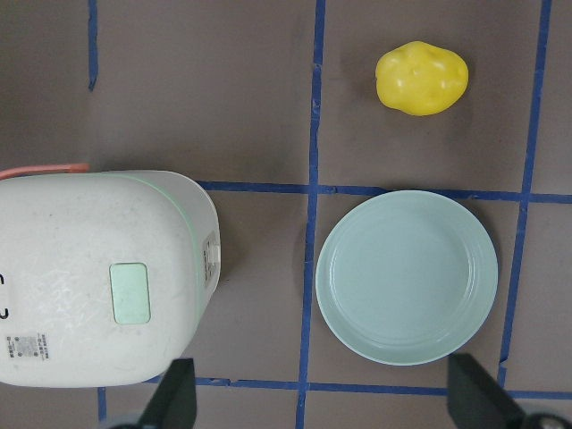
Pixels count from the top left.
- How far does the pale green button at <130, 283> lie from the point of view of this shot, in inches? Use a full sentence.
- The distance from the camera to the pale green button at <130, 283> is 11.6 inches.
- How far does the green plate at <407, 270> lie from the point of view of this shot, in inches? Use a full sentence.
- The distance from the camera to the green plate at <407, 270> is 18.7 inches.
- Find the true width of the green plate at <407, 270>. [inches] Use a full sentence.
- Side to side, the width of the green plate at <407, 270> is about 8.0 inches.
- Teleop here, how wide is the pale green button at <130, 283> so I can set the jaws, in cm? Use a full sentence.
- The span of the pale green button at <130, 283> from edge to edge is 2.6 centimetres.
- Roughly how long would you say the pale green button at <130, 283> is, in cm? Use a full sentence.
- Measured along its longest side, the pale green button at <130, 283> is about 4.5 centimetres.
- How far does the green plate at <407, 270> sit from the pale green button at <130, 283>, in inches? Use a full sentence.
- The segment joining the pale green button at <130, 283> and the green plate at <407, 270> has a length of 12.1 inches.
